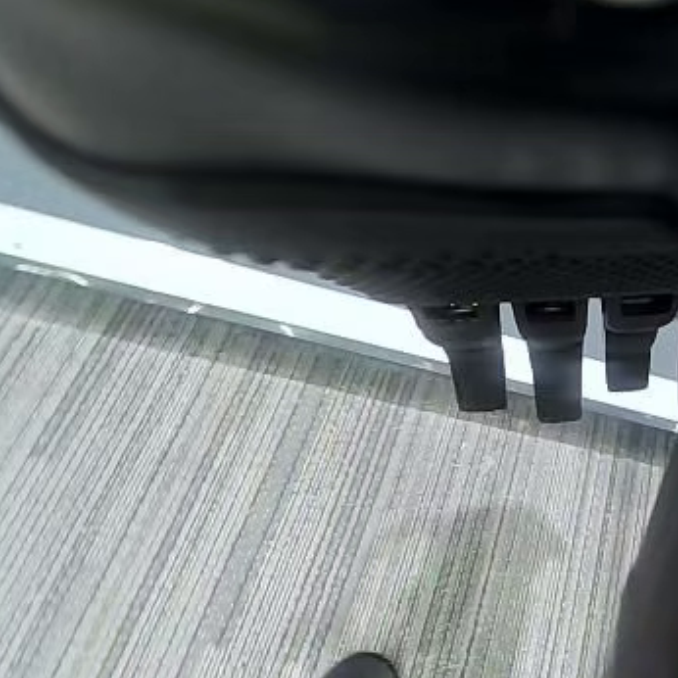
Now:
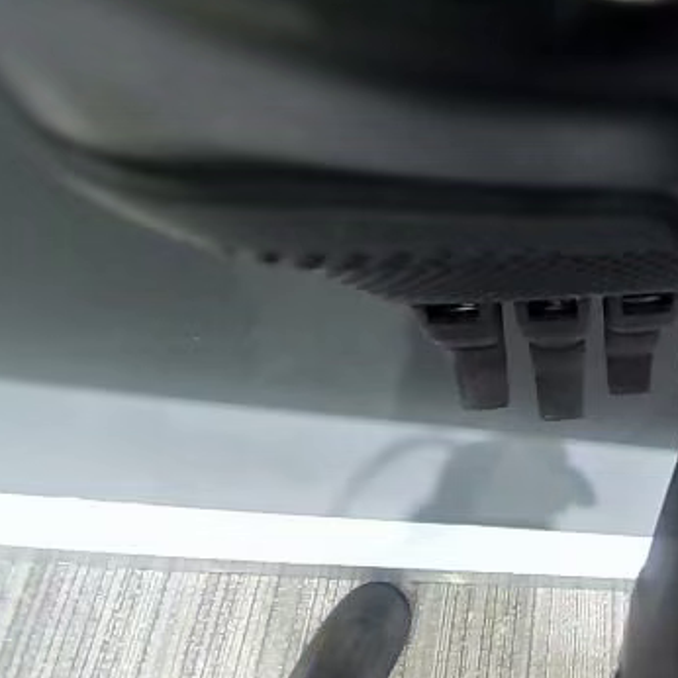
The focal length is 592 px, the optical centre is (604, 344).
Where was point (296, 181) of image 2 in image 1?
on the gripper
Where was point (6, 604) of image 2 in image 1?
[70, 369]
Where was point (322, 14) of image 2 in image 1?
on the gripper
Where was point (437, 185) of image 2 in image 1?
on the gripper
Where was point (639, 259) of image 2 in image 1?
on the gripper
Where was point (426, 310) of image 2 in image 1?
on the gripper
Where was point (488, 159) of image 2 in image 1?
on the gripper
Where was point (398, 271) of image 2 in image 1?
on the gripper
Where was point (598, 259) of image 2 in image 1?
on the gripper
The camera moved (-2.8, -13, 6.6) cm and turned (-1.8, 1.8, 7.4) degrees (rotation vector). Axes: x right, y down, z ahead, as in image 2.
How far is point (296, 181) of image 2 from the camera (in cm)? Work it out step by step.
In image 1: it moves with the camera, so can't triangulate
Estimated depth ≈ 6.0 cm
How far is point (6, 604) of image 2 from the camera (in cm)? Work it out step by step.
In image 1: (70, 369)
Lens distortion: too large to triangulate
Estimated depth ≈ 44.5 cm
